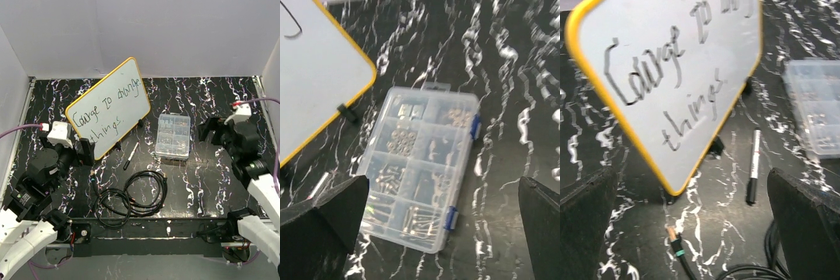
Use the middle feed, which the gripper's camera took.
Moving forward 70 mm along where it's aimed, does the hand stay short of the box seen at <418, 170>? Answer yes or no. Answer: Yes
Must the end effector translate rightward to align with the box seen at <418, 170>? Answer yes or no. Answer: No
